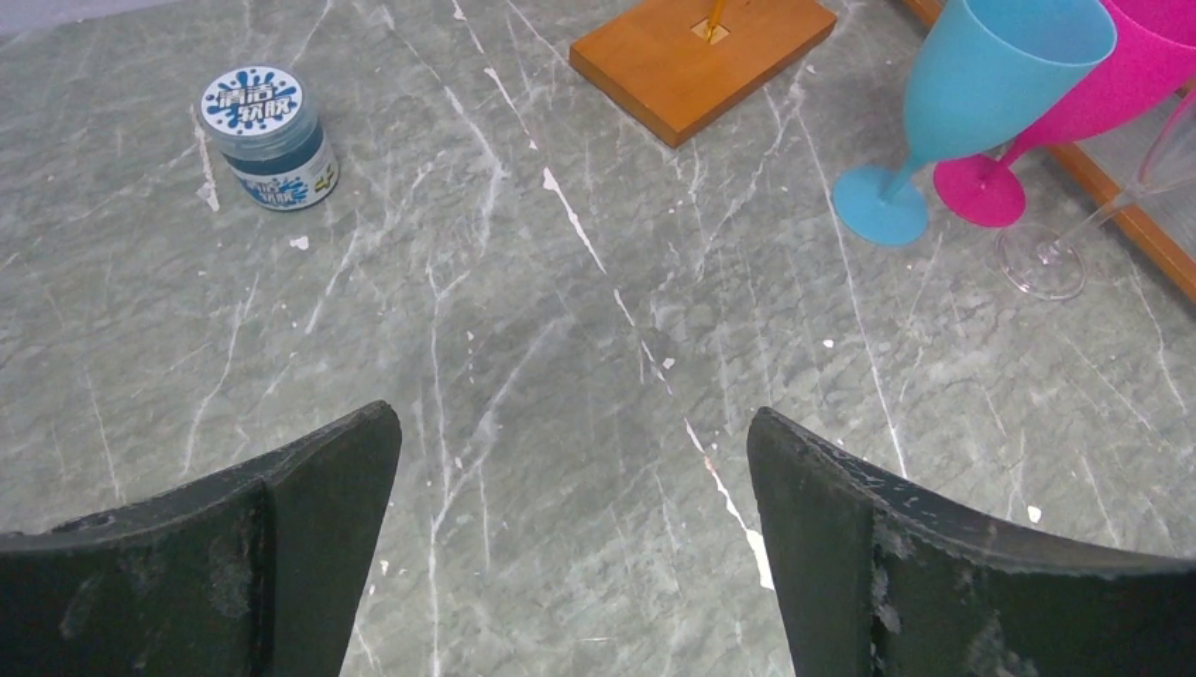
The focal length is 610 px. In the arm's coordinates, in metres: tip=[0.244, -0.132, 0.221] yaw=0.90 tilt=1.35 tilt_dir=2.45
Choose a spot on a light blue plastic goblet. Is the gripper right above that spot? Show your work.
Light blue plastic goblet: pixel (1010, 50)
Spot straight below the gripper: (548, 544)
Gap right in the picture ~ 0.218 m
Gap up in the picture ~ 0.219 m
Picture right, in the arm's axes = (cos(yaw), sin(yaw)) = (cos(0.90), sin(0.90)) = (0.622, 0.783)
Picture up, in the arm's axes = (-sin(yaw), cos(yaw)) = (-0.783, 0.622)
Move = gap right * picture right + gap up * picture up = 0.218 * (0.622, 0.783) + 0.219 * (-0.783, 0.622) = (-0.036, 0.307) m
Target = tip + move = (0.244, -0.132) + (-0.036, 0.307) = (0.208, 0.175) m
Distance to move = sqrt((-0.036)**2 + 0.307**2) = 0.309 m
Lined up (within 0.02 m)? 0.309 >= 0.02, so no
